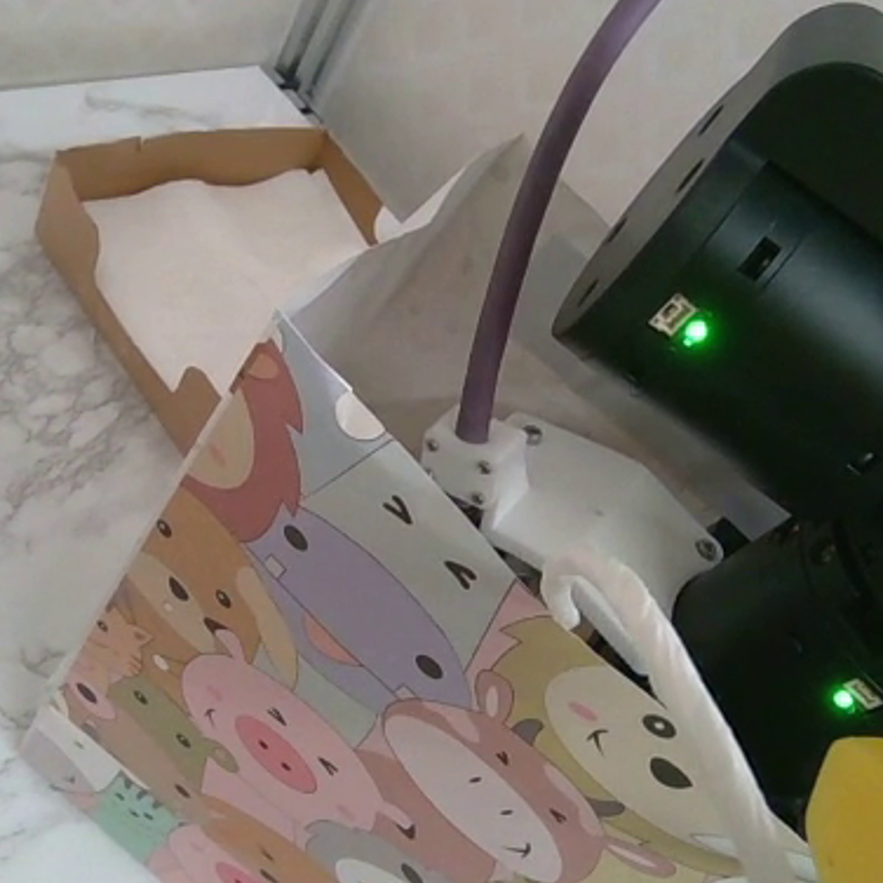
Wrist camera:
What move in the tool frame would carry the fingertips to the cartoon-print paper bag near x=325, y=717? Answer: left 0.7 cm, down 8.6 cm and forward 10.0 cm
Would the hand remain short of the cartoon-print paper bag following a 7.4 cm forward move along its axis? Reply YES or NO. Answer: YES
